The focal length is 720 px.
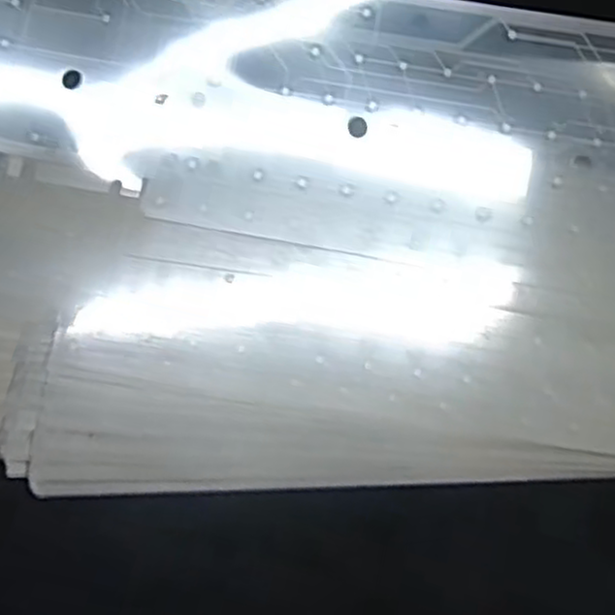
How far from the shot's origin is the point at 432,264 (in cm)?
28.7

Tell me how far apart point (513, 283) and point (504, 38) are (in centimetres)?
10.1

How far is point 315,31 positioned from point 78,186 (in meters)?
0.119

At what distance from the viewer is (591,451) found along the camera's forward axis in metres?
0.274

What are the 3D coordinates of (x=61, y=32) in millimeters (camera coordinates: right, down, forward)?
(-107, -120, 301)

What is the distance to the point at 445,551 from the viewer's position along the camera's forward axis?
279mm

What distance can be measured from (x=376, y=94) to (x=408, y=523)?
0.552 feet

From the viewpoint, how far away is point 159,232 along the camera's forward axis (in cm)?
29.4

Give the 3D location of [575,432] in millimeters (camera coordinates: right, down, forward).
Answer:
(100, 45, 275)

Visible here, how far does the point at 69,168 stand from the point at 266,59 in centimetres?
9.5

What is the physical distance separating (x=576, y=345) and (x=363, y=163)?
0.362ft

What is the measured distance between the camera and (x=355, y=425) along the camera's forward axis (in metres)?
0.282

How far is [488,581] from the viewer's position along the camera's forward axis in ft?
0.907

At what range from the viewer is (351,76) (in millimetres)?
292

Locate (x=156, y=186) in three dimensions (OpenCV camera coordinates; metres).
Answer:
(-0.062, -0.051, 0.296)

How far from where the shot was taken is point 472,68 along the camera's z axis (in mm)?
286

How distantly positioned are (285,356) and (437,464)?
0.228ft

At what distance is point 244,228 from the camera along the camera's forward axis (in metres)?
0.292
